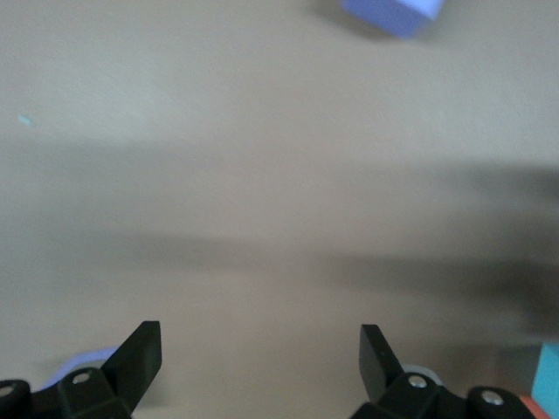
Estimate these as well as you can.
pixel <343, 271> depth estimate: 32 centimeters
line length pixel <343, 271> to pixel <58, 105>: 30 centimeters
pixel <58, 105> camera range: 30 centimeters
